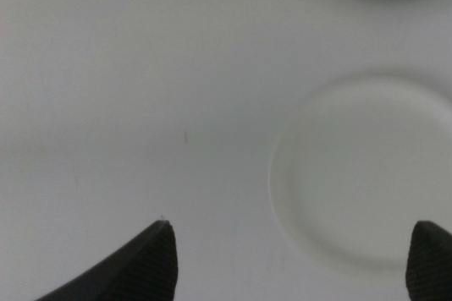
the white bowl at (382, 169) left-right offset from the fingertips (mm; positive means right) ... 90
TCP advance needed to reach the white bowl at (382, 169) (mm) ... 211
